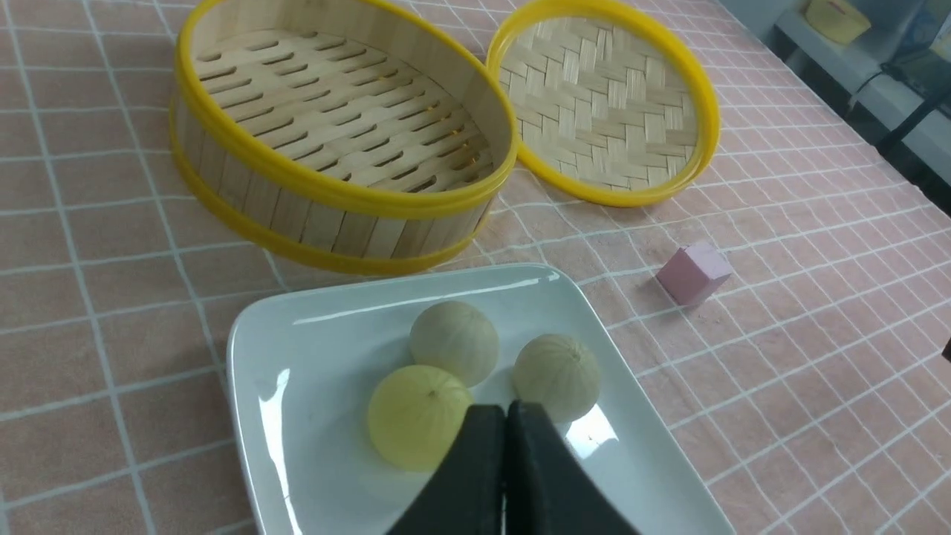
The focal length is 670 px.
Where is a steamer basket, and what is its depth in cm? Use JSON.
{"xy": [222, 159], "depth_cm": 35.8}
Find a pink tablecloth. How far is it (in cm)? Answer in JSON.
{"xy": [90, 311], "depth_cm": 32.1}
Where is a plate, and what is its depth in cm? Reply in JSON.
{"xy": [297, 350], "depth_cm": 35.0}
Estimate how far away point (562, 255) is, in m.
0.512
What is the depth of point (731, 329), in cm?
54.2
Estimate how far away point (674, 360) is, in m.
0.487
